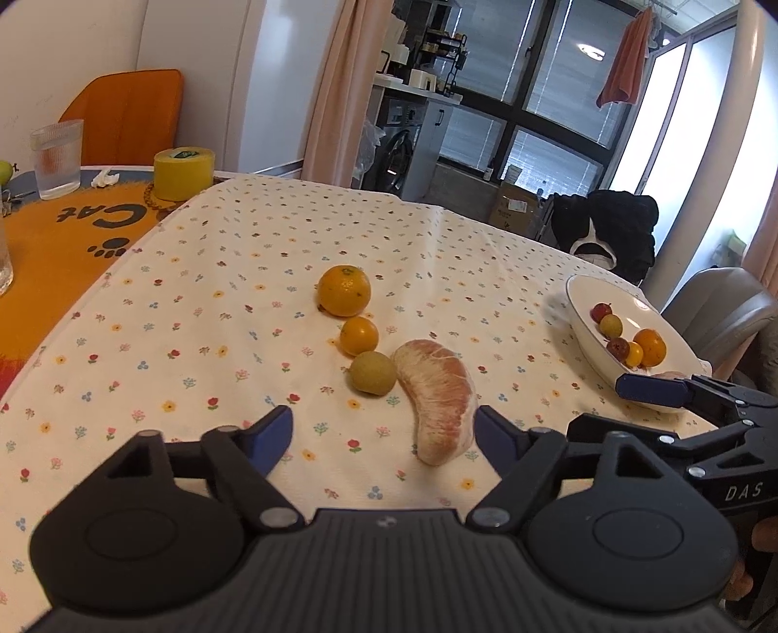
Operator: How many millimetres is the peeled pomelo segment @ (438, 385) from the camera along each axis? The axes are x right, y down, z forward; give signed x, y, z.
Robot: (32, 36, 215)
Operator: With axes x right, y down, z forward, give the vector in millimetres that goes from the camera to the yellow tape roll.
Robot: (-238, -182, 348)
